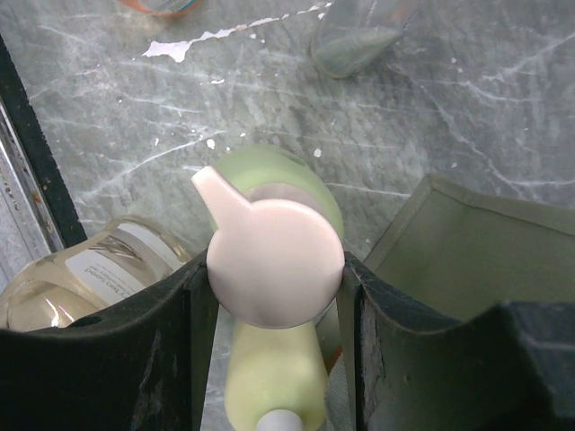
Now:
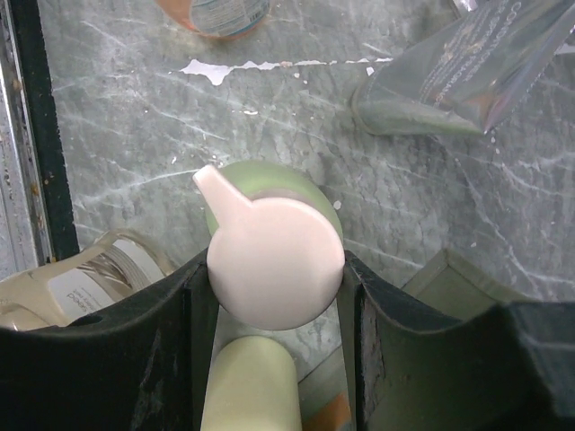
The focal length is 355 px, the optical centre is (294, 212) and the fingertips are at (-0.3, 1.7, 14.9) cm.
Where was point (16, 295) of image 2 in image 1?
[40, 275]
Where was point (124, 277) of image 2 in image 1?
[133, 253]
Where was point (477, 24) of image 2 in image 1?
out of view
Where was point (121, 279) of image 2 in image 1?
[131, 254]
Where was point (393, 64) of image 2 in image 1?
[338, 2]
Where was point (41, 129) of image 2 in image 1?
[28, 139]
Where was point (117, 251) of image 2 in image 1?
[123, 233]
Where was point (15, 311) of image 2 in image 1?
[43, 287]
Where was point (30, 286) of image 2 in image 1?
[50, 267]
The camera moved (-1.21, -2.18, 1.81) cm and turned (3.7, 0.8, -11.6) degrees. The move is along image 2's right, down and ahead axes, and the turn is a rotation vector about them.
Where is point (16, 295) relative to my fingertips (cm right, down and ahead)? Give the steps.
Same point in image 1: (40, 275)
Lens distortion: small
With the camera's turn undone = (40, 275) rotated by (-3.7, -0.8, 11.6) degrees = (20, 245)
Parallax in y = 245 - 295 = -50 px
Pixels from centre = 245 - 212 = 33 px
Depth = (focal length · move down - pixels from centre · move ahead) / parallax = (355 · (-2.18) - 33 · 1.81) / (-50) = (-773.9 - 59.73) / (-50) = -833.63 / (-50) = 16.7 cm
Right of the camera ≈ -13.3 cm
Down from the camera ≈ 4.0 cm
From the fingertips = (right, down, depth) - fingertips = (-13.3, 4.0, 16.7) - (-0.3, 1.7, 14.9) = (-13.0, 2.3, 1.8) cm
If I closed now, would that point be between the fingertips? no
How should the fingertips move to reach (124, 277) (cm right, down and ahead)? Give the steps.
Same point in image 1: (133, 253)
Lens distortion: small
With the camera's turn undone = (133, 253) rotated by (-3.7, -0.8, 11.6) degrees = (119, 242)
Parallax in y = 242 - 277 = -35 px
Pixels from centre = 242 - 212 = 30 px
Depth = (focal length · move down - pixels from centre · move ahead) / parallax = (355 · (-2.18) - 30 · 1.81) / (-35) = (-773.9 - 54.3) / (-35) = -828.2 / (-35) = 23.7 cm
Right of the camera ≈ -11.5 cm
Down from the camera ≈ 4.4 cm
From the fingertips = (right, down, depth) - fingertips = (-11.5, 4.4, 23.7) - (-0.3, 1.7, 14.9) = (-11.2, 2.7, 8.8) cm
If I closed now, would that point be between the fingertips? no
